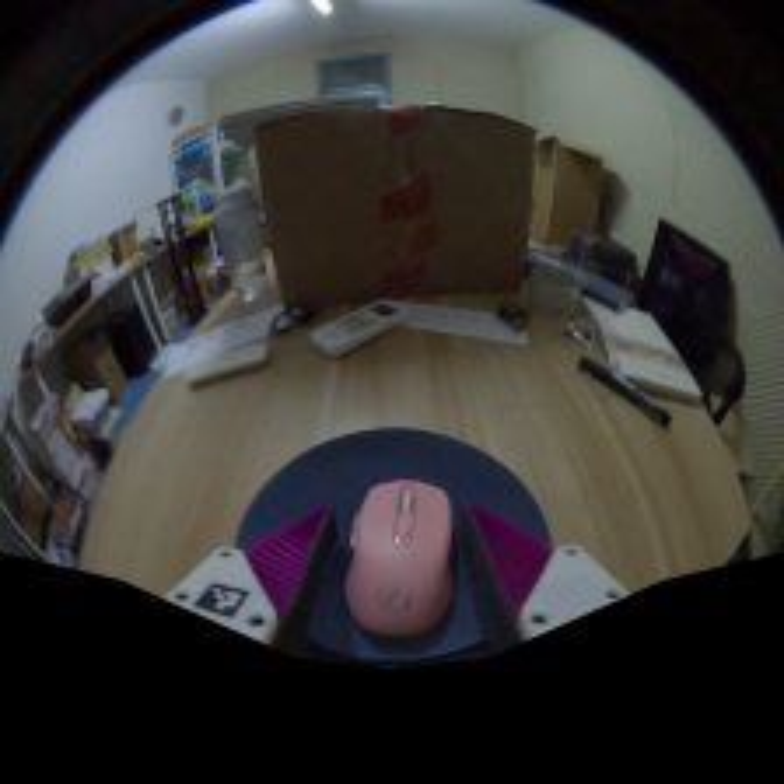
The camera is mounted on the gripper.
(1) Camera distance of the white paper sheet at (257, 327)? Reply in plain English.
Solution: The camera depth at the white paper sheet at (257, 327) is 43.8 centimetres.
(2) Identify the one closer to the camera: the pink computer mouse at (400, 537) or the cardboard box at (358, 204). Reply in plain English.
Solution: When the pink computer mouse at (400, 537) and the cardboard box at (358, 204) are compared by distance to the camera, the closer is the pink computer mouse.
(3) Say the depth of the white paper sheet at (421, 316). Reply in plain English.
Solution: The white paper sheet at (421, 316) sits 42.6 centimetres from the camera.
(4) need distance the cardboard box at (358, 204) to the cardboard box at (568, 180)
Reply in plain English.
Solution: The cardboard box at (568, 180) lies at a distance from the cardboard box at (358, 204) of about 192.6 centimetres.
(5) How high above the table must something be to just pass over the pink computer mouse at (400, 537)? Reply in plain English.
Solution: Measured up from the table, the highest point of the pink computer mouse at (400, 537) is at 4.3 centimetres.
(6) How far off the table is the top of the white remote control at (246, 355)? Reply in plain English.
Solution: The top of the white remote control at (246, 355) is 1.6 centimetres above the table.
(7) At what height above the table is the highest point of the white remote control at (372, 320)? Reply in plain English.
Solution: The top of the white remote control at (372, 320) is 1.9 centimetres above the table.
